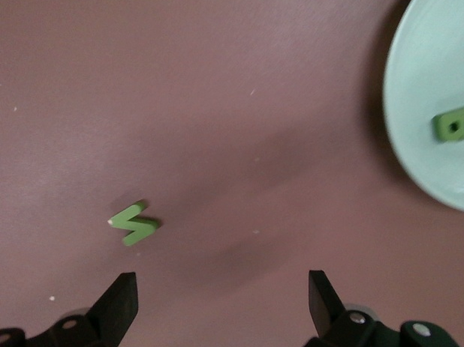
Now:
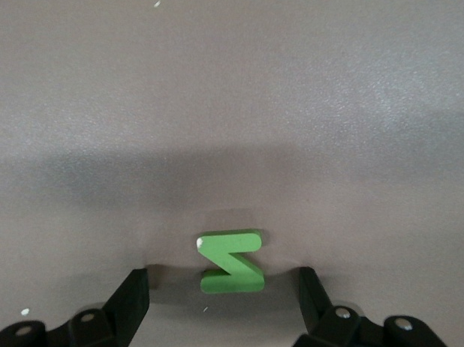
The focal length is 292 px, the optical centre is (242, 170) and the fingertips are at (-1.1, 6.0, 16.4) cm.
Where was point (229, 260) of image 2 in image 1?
[130, 223]
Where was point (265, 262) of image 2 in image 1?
[153, 215]
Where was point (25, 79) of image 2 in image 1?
out of view
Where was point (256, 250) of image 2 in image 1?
[140, 212]
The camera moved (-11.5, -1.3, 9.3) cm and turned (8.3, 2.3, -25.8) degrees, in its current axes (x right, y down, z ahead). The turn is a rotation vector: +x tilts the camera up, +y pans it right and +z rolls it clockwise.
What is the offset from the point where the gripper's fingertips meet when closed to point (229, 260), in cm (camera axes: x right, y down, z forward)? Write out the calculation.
Match in image 1: (130, 223)
Lens distortion: small
Without the rotation = (130, 223) rotated by (-8.3, -2.3, 25.8) degrees = (92, 208)
Parallax in x = 92 - 229 = -137 px
Pixels from centre = 92 - 242 = -150 px
Depth = (focal length * move right - pixels from centre * move ahead) / parallax = (292 * (-11.5) - (-150) * 9.3) / (-137) = (-3358 - (-1395)) / (-137) = -1963 / (-137) = 14.3 cm
Right of the camera = (x - centre x) * depth / focal length = (229 - 242) * 14.3 / 292 = -0.6 cm
Down from the camera = (y - centre y) * depth / focal length = (260 - 170) * 14.3 / 292 = 4.4 cm
Offset = (right, down, depth) - fingertips = (-0.6, 4.4, 14.3) - (-1.1, 6.0, 16.4) = (0.5, -1.6, -2.1) cm
Between the fingers? maybe
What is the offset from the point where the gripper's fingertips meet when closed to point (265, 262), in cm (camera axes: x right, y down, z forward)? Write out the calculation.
Match in image 1: (153, 215)
Lens distortion: small
Without the rotation = (153, 215) rotated by (-8.3, -2.3, 25.8) degrees = (117, 211)
Parallax in x = 117 - 265 = -148 px
Pixels from centre = 117 - 242 = -125 px
Depth = (focal length * move right - pixels from centre * move ahead) / parallax = (292 * (-11.5) - (-125) * 9.3) / (-148) = (-3358 - (-1162.5)) / (-148) = -2195.5 / (-148) = 14.8 cm
Right of the camera = (x - centre x) * depth / focal length = (265 - 242) * 14.8 / 292 = 1.2 cm
Down from the camera = (y - centre y) * depth / focal length = (262 - 170) * 14.8 / 292 = 4.7 cm
Offset = (right, down, depth) - fingertips = (1.2, 4.7, 14.8) - (-1.1, 6.0, 16.4) = (2.3, -1.3, -1.6) cm
Between the fingers? maybe
